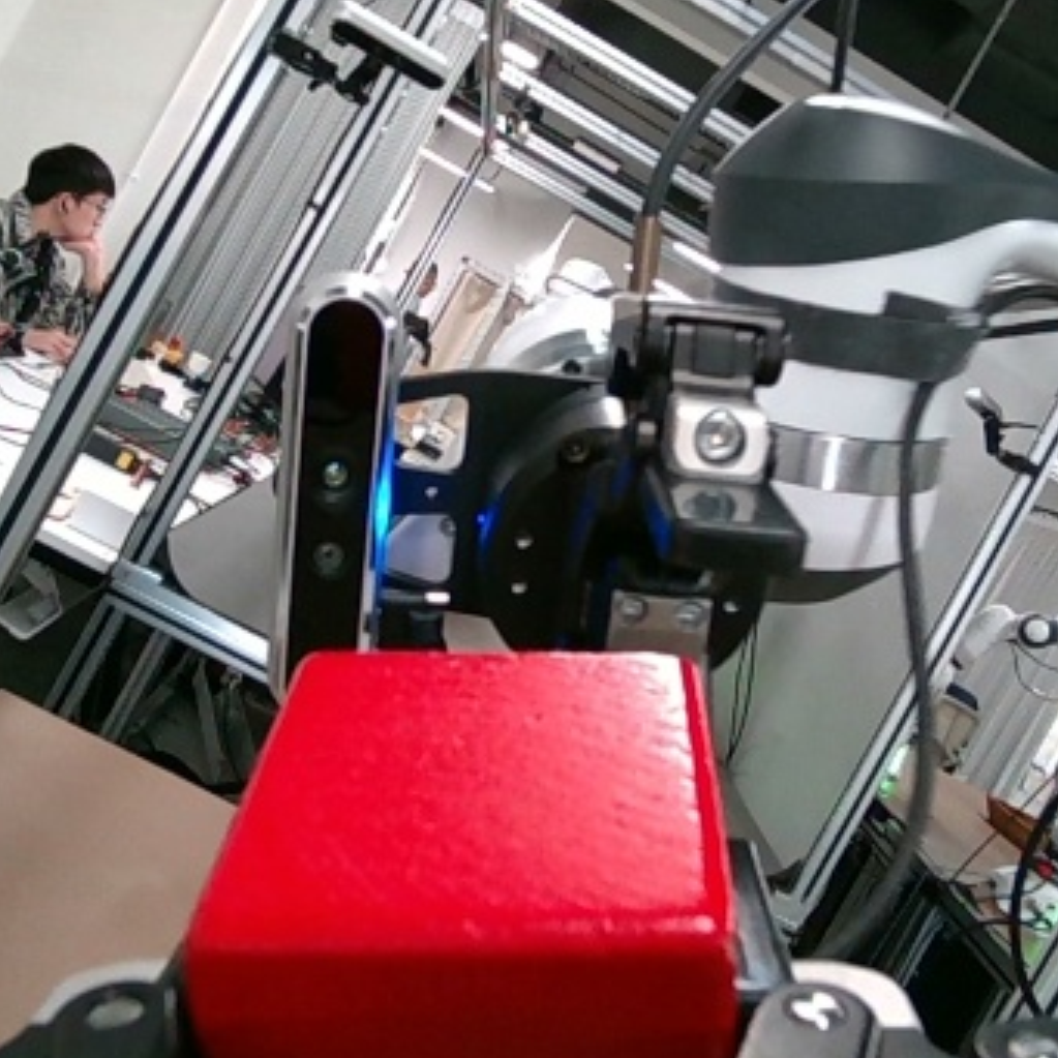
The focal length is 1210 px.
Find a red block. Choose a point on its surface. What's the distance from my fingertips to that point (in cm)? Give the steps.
Where the fingertips would meet: pixel (496, 902), depth ≈ 16.4 cm
Red block: pixel (460, 954), depth ≈ 9.8 cm
Forward = object depth − fingertip depth = 9.8 − 16.4 = -6.6 cm
Right of the fingertips ≈ 0.1 cm
Down from the fingertips ≈ -2.1 cm
Straight-line distance = √(forward² + right² + down²) = √((-6.6)² + 0.1² + (-2.1)²) = 6.9 cm
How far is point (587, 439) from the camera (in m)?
0.284
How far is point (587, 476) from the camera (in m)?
0.286
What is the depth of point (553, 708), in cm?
12.8
